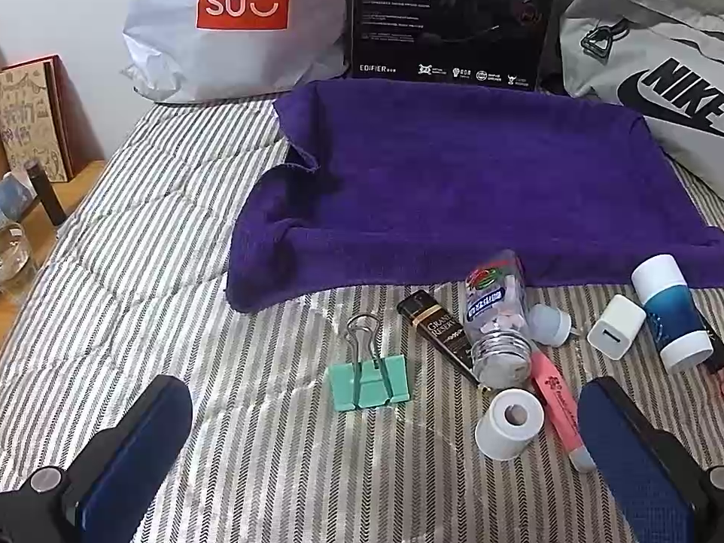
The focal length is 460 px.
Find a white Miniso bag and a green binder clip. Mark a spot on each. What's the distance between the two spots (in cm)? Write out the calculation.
White Miniso bag: at (235, 7), depth ≈ 36.8 cm
Green binder clip: at (365, 382), depth ≈ 24.3 cm
Difference in the image plane ≈ 31.8 cm
Depth difference = 36.8 - 24.3 = 12.5 cm
Distance = √(difference in the image plane² + depth difference²) = √(31.8² + 12.5²) = 34.2 cm
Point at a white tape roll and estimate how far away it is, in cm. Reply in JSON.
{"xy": [512, 419], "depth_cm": 22.2}
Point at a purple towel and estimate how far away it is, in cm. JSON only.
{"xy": [399, 181], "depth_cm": 37.2}
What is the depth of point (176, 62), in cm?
41.1
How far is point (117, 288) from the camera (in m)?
0.292
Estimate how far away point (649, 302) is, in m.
0.271
